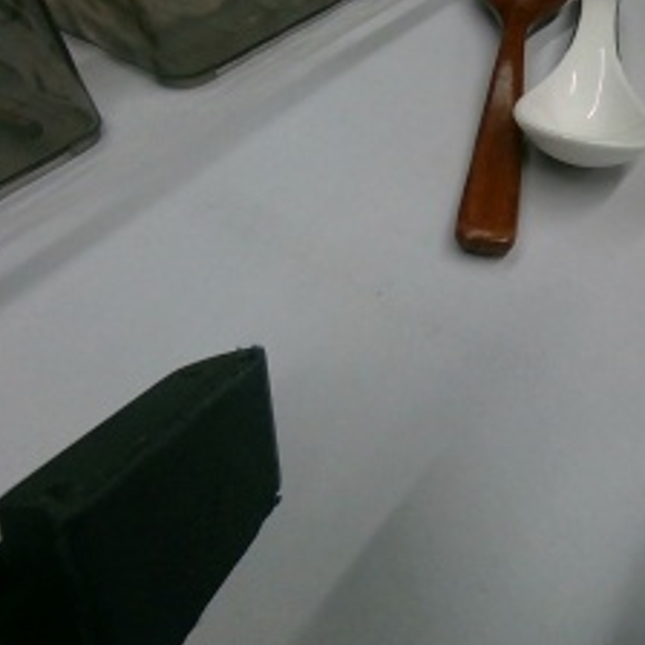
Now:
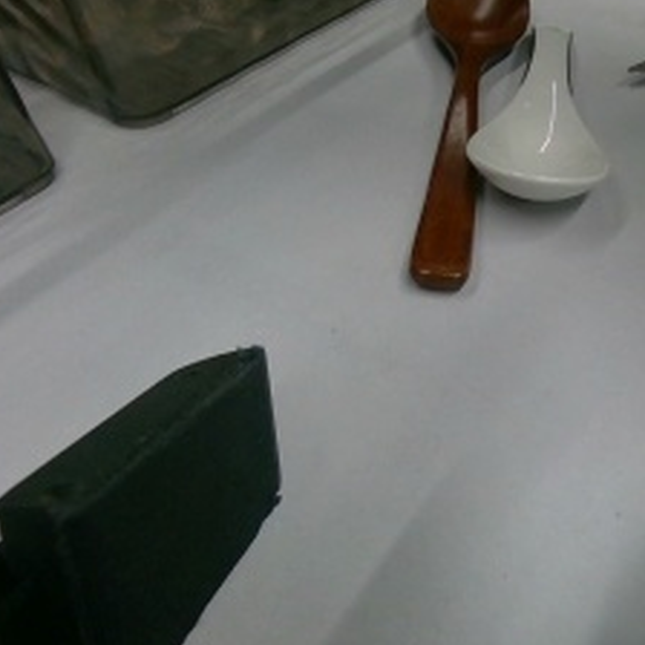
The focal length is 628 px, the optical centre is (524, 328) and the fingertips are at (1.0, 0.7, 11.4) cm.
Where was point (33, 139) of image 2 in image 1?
[81, 97]
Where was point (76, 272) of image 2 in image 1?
[123, 229]
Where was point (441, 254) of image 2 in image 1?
[487, 219]
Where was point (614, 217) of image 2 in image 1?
out of view
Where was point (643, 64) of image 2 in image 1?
out of view
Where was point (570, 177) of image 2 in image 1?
[620, 142]
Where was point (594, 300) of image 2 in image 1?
[642, 270]
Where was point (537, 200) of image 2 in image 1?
[585, 165]
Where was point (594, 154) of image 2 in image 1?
[644, 119]
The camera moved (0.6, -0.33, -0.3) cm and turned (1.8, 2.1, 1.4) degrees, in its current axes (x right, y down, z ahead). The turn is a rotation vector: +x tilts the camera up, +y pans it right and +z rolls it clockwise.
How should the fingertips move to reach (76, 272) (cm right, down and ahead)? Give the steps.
Match in image 1: (123, 229)
Lens distortion: small
Corrected for the turn = (123, 229) rotated by (-1.8, -2.1, -1.4) degrees = (89, 257)
Disparity in y = 257 - 272 = -15 px
Pixels from centre = 257 - 328 = -71 px
Depth = (focal length * move down - pixels from centre * move ahead) / disparity = (628 * (-0.33) - (-71) * (-0.3)) / (-15) = (-207.24 - 21.3) / (-15) = -228.54 / (-15) = 15.2 cm
Right of the camera ≈ -11.0 cm
Down from the camera ≈ -1.4 cm
Offset = (right, down, depth) - fingertips = (-11.0, -1.4, 15.2) - (1.0, 0.7, 11.4) = (-12.0, -2.1, 3.8) cm
Between the fingers? no
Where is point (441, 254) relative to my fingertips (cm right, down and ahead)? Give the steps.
Match in image 1: (487, 219)
Lens distortion: small
Corrected for the turn = (487, 219) rotated by (-1.8, -2.1, -1.4) degrees = (462, 240)
Disparity in x = 462 - 441 = 21 px
Pixels from centre = 462 - 524 = -62 px
Depth = (focal length * move right - pixels from centre * move ahead) / disparity = (628 * 0.6 - (-62) * (-0.3)) / 21 = (376.8 - 18.6) / 21 = 358.2 / 21 = 17.1 cm
Right of the camera = (x - centre x) * depth / focal length = (441 - 524) * 17.1 / 628 = -2.3 cm
Down from the camera = (y - centre y) * depth / focal length = (254 - 328) * 17.1 / 628 = -2.0 cm
Offset = (right, down, depth) - fingertips = (-2.3, -2.0, 17.1) - (1.0, 0.7, 11.4) = (-3.3, -2.7, 5.7) cm
Between the fingers? no
